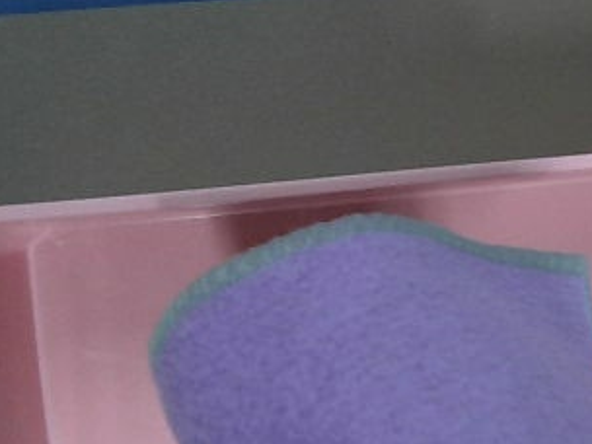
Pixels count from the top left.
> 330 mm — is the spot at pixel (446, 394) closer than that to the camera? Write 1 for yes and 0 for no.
1
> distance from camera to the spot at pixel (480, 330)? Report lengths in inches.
Close to 8.5 in.
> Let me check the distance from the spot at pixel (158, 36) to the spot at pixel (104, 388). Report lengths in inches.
About 5.1 in apart.
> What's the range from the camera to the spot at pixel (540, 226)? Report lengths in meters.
Depth: 0.349 m.
